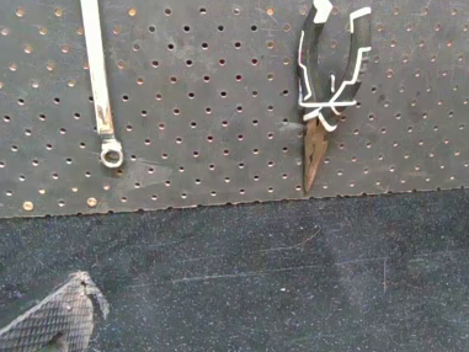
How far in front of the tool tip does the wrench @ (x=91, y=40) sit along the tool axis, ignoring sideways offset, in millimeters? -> 217 mm
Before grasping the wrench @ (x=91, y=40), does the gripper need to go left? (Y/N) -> Y
